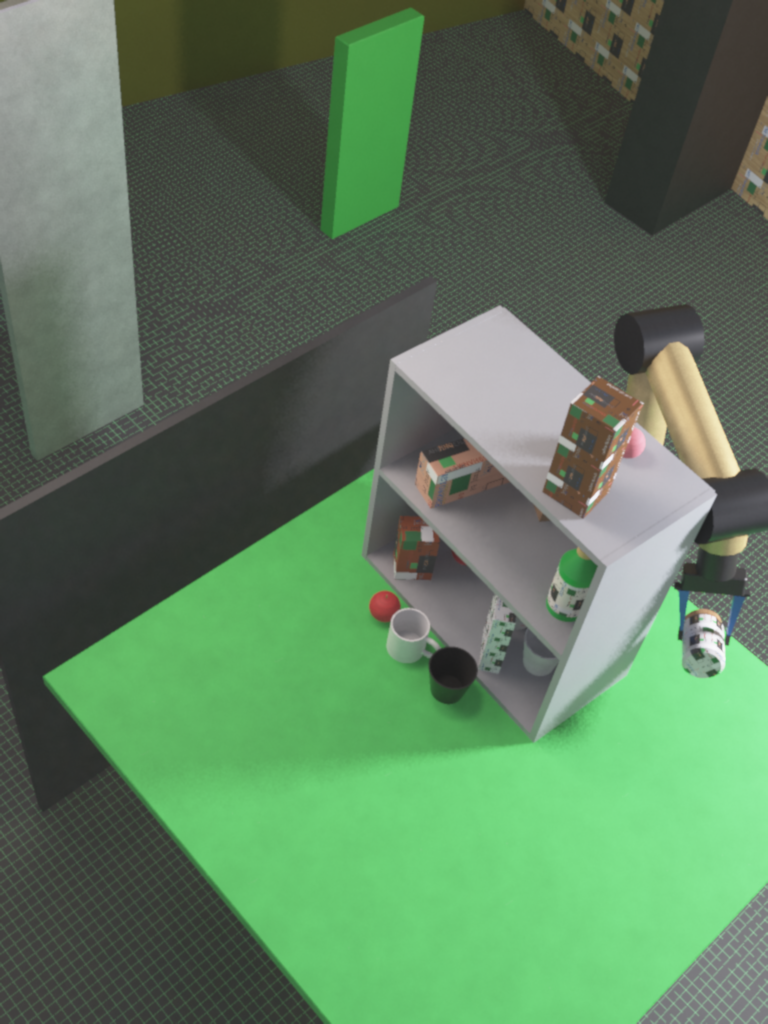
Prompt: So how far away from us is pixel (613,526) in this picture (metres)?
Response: 1.82 m

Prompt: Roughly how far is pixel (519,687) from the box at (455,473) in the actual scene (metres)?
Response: 0.44 m

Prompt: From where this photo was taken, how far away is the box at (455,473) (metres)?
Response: 2.10 m

